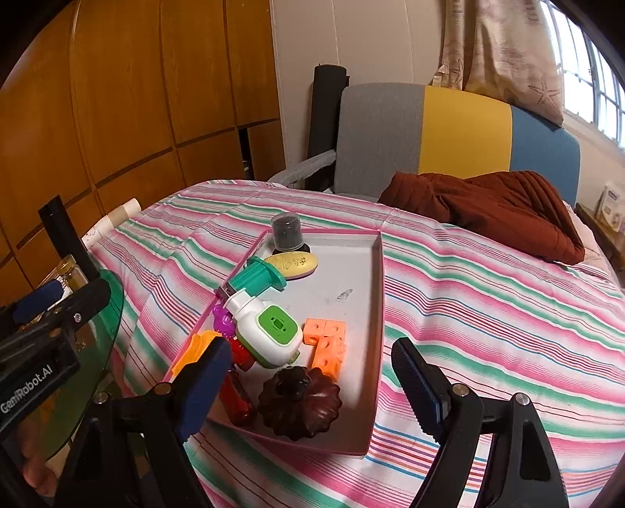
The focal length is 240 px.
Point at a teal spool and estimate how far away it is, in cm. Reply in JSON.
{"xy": [259, 276], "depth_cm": 29.0}
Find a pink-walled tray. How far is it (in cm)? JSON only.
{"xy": [380, 296], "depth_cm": 25.6}
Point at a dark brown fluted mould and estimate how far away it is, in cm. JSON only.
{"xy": [299, 402], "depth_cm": 15.0}
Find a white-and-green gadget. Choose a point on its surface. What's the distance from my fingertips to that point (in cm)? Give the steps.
Where the fingertips would meet: at (312, 339), depth ≈ 12.9 cm
White-and-green gadget: at (270, 332), depth ≈ 19.7 cm
Forward = object depth − fingertip depth = 19.7 − 12.9 = 6.8 cm
Right of the fingertips ≈ -3.5 cm
Down from the fingertips ≈ 1.4 cm
Total distance = √(forward² + right² + down²) = √(6.8² + (-3.5)² + 1.4²) = 7.8 cm
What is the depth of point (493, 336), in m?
0.219
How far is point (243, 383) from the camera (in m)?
0.208
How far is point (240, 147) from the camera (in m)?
1.109
